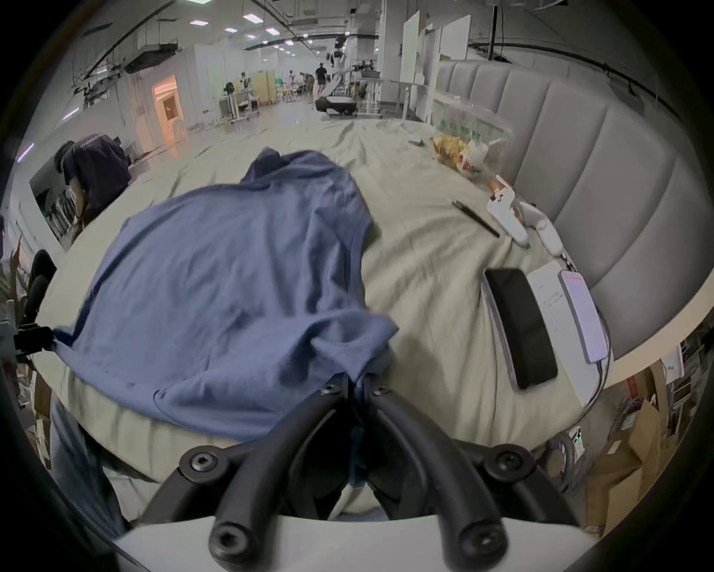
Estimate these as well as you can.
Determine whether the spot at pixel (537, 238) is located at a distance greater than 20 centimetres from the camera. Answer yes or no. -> Yes
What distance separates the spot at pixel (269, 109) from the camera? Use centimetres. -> 389.0 centimetres
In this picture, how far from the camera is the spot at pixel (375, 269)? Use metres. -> 0.250 metres
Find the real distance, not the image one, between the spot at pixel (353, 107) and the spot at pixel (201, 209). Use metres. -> 3.827 metres
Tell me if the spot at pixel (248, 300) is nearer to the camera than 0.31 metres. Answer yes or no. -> Yes
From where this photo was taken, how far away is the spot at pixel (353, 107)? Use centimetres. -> 277.8 centimetres
